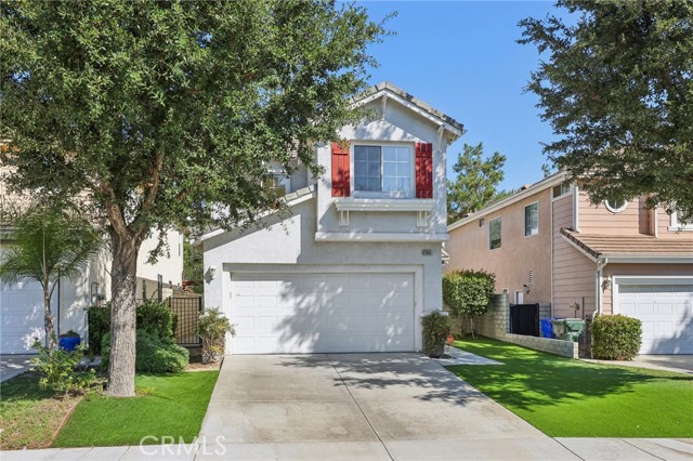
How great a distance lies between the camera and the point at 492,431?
825 cm

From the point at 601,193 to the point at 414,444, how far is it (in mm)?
7171

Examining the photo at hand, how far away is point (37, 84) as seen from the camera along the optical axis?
7.62 metres

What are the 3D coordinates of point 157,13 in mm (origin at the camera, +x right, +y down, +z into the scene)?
(-2415, -2775, 7344)

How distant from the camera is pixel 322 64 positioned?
31.2ft

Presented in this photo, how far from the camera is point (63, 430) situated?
7723 millimetres

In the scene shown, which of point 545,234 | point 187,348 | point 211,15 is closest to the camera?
point 211,15

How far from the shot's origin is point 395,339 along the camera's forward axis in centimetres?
1491

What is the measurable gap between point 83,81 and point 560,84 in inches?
331

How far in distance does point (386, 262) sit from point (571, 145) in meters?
5.34

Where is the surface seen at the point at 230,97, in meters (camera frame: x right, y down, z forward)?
(-1.65, -1.88, 8.15)

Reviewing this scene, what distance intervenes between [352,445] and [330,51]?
6017mm

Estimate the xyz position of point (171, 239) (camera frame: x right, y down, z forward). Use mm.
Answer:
(-7567, 398, 24859)

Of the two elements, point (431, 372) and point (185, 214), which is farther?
point (431, 372)

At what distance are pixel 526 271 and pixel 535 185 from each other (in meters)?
3.28

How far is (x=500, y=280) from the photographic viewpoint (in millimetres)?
23422

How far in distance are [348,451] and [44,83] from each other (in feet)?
20.3

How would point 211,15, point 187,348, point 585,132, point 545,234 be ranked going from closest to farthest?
1. point 211,15
2. point 585,132
3. point 187,348
4. point 545,234

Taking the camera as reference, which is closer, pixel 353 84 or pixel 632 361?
pixel 353 84

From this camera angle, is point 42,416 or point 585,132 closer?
point 42,416

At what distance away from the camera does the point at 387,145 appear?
1470 cm

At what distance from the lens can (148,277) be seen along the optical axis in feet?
69.7

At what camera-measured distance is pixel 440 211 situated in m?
14.7
